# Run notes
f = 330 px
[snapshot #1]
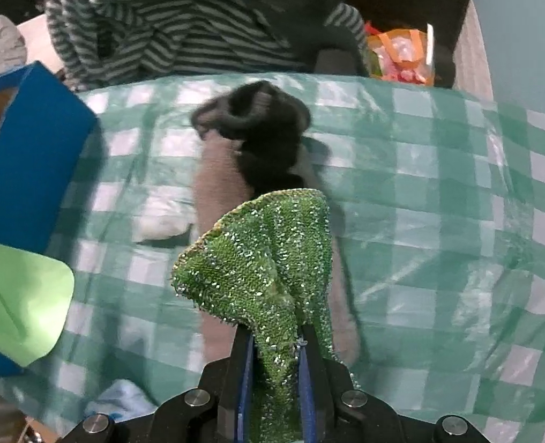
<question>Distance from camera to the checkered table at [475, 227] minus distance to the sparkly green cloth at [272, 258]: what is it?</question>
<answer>Approx. 0.107 metres.</answer>
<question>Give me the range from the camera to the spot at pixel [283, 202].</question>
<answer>Approx. 0.124 metres.</answer>
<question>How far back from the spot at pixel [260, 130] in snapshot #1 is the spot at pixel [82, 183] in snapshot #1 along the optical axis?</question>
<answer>Approx. 0.134 metres.</answer>
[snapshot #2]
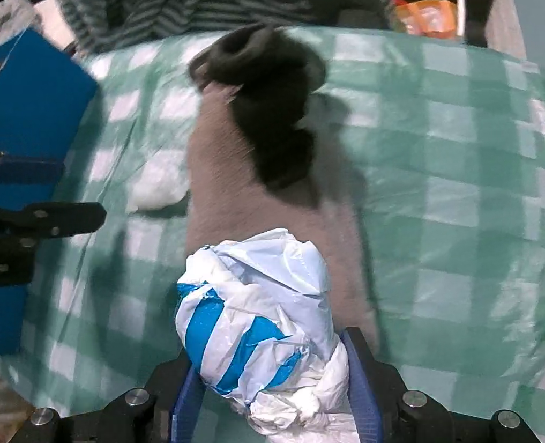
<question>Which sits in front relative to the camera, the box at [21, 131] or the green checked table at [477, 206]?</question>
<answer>The green checked table.</answer>
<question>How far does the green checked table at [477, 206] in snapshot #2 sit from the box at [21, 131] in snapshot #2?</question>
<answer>Approx. 0.369 metres.</answer>
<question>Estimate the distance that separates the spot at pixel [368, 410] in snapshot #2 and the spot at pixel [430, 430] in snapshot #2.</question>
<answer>Approx. 0.019 metres.</answer>
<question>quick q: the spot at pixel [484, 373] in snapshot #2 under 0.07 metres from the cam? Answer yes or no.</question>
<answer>No.</answer>
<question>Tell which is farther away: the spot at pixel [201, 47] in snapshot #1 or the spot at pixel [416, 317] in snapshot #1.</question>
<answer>The spot at pixel [201, 47] in snapshot #1.</answer>
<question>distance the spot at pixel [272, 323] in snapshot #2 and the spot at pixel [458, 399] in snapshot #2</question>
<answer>Approx. 0.145 metres.</answer>
